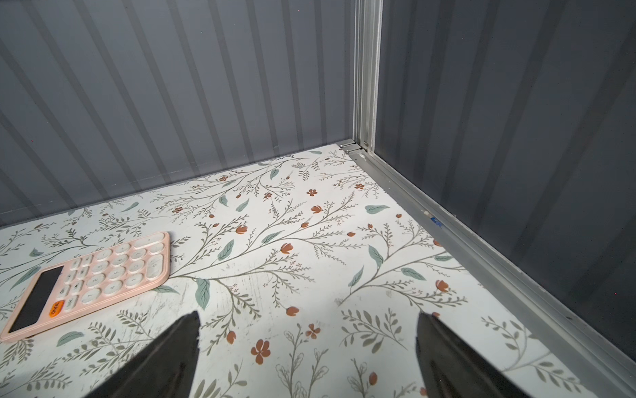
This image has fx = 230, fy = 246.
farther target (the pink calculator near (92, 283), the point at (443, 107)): The point at (443, 107).
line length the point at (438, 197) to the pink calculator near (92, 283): 46.7 cm.
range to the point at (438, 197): 37.7 cm.
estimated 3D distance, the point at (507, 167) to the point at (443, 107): 11.5 cm.
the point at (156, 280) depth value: 24.5 cm.
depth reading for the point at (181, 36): 35.5 cm.
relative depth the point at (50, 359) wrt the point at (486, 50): -6.1 cm.
